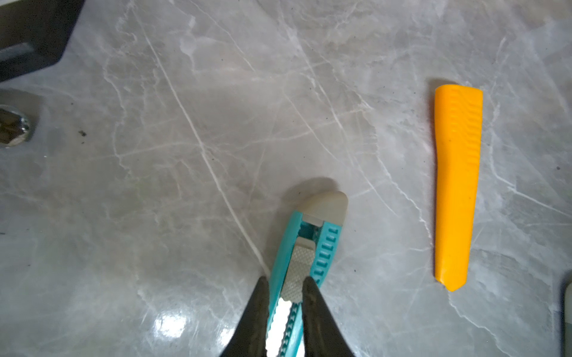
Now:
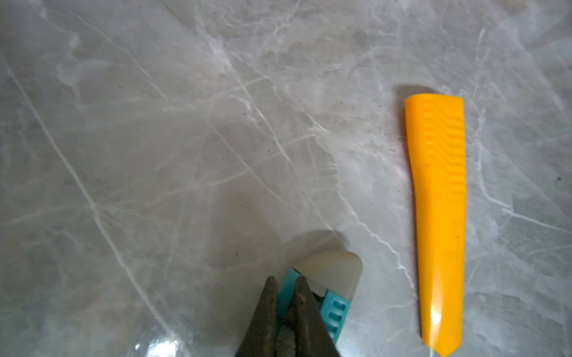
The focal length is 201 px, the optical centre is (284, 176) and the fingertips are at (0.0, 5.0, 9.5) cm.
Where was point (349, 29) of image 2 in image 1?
[394, 29]
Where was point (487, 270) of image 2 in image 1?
[491, 233]
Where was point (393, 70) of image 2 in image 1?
[426, 65]
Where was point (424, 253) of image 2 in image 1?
[441, 210]
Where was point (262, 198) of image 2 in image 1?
[320, 154]
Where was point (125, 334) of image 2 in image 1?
[219, 239]
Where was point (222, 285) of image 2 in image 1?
[288, 213]
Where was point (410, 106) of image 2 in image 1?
[439, 94]
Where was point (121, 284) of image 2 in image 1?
[218, 203]
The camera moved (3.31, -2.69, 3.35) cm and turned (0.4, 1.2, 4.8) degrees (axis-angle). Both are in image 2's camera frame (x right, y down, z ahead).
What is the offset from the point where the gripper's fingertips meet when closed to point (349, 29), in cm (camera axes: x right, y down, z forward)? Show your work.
In image 1: (394, 29)
Lens distortion: small
With the camera's turn undone = (394, 29) rotated by (-0.4, -1.2, -4.8) degrees = (376, 24)
Shift in x = 376 - 349 = 27 px
Pixels from centre = 376 - 284 = 92 px
Depth = (focal length * move right - pixels from centre * move ahead) / shift = (201 * 3.31 - 92 * 3.35) / 27 = (665.31 - 308.2) / 27 = 357.11 / 27 = 13.2 cm
Right of the camera: about 4.3 cm
Down from the camera: about -9.1 cm
Offset = (right, down, depth) - fingertips = (4.3, -9.1, 13.2) - (0.0, 5.0, 9.5) = (4.3, -14.1, 3.7) cm
Is that point where the fingertips would close? no
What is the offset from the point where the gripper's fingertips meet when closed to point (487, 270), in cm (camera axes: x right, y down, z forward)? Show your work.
In image 1: (491, 233)
Lens distortion: small
With the camera's turn undone = (491, 233) rotated by (-0.4, -1.2, -4.8) degrees = (487, 216)
Shift in y = 216 - 270 = -54 px
Pixels from centre = 216 - 176 = 40 px
Depth = (focal length * move down - pixels from centre * move ahead) / shift = (201 * (-2.69) - 40 * 3.35) / (-54) = (-540.69 - 134) / (-54) = -674.69 / (-54) = 12.5 cm
Right of the camera: about 12.7 cm
Down from the camera: about 5.5 cm
Offset = (right, down, depth) - fingertips = (12.7, 5.5, 12.5) - (0.0, 5.0, 9.5) = (12.7, 0.5, 3.0) cm
Is that point where the fingertips would close? no
